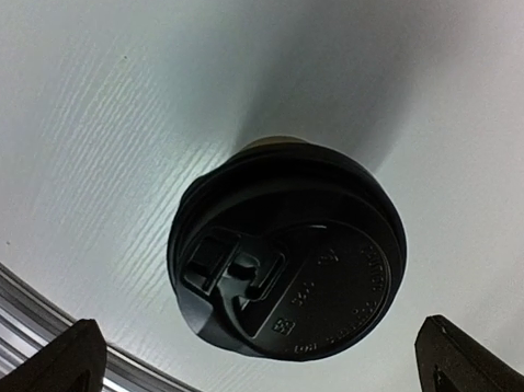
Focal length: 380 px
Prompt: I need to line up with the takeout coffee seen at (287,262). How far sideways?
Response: Right by 0.009 m

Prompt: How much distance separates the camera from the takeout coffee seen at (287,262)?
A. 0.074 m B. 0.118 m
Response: B

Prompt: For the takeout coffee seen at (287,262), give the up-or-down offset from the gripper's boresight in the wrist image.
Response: Up by 0.005 m

